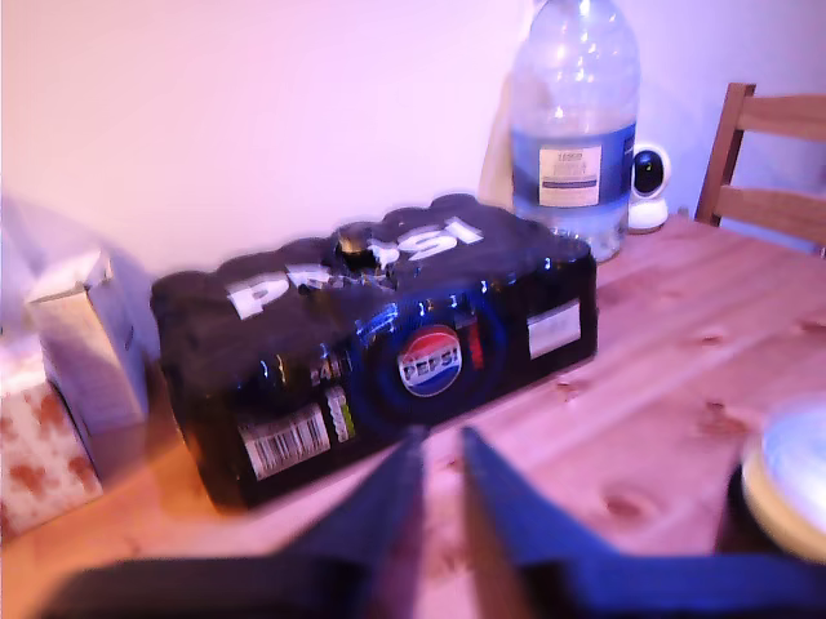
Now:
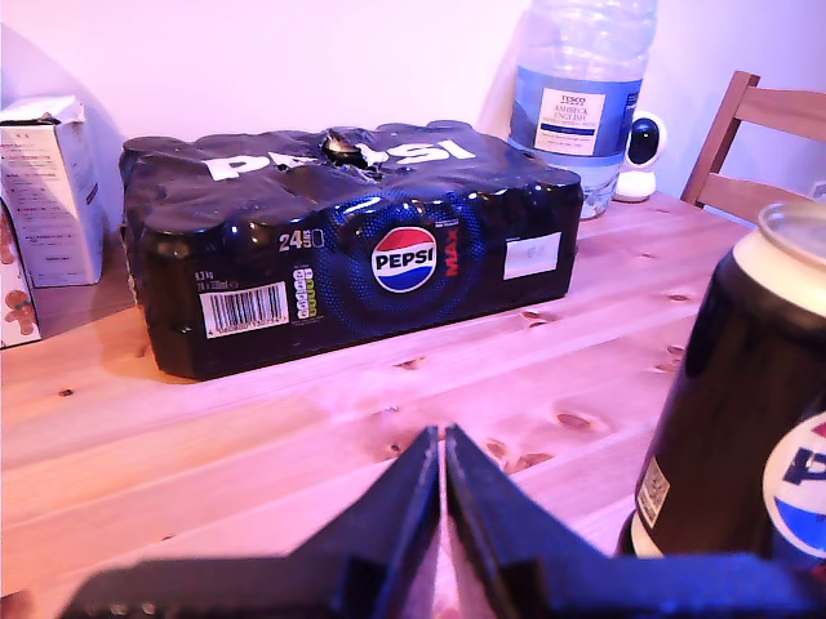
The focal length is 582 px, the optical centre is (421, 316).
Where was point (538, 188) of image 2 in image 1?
[549, 267]
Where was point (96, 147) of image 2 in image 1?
[126, 291]
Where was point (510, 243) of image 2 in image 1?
[531, 325]
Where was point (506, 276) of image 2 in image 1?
[533, 356]
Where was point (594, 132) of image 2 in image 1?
[596, 182]
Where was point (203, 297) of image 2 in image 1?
[248, 445]
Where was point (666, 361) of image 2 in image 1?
[707, 421]
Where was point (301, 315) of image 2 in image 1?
[341, 439]
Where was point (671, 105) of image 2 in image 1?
[670, 128]
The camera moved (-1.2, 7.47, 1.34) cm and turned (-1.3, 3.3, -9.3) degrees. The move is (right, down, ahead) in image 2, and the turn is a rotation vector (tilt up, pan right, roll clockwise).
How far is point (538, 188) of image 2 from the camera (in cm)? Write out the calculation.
Match in image 1: (549, 267)
Lens distortion: small
With the camera's turn undone = (549, 267) rotated by (1.3, -3.3, 9.3) degrees = (522, 273)
Parallax in y = 273 − 188 = 85 px
Pixels from centre = 273 − 316 = -43 px
Depth = (focal length × move down − pixels from centre × move ahead) ÷ parallax = (582 × 7.47 − (-43) × 1.34) ÷ 85 = (4347.54 − (-57.62)) ÷ 85 = 4405.16 ÷ 85 = 51.8 cm
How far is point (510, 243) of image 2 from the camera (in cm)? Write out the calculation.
Match in image 1: (531, 325)
Lens distortion: small
With the camera's turn undone = (531, 325) rotated by (1.3, -3.3, 9.3) degrees = (495, 327)
Parallax in y = 327 − 243 = 84 px
Pixels from centre = 327 − 316 = 11 px
Depth = (focal length × move down − pixels from centre × move ahead) ÷ parallax = (582 × 7.47 − 11 × 1.34) ÷ 84 = (4347.54 − 14.74) ÷ 84 = 4332.8 ÷ 84 = 51.6 cm
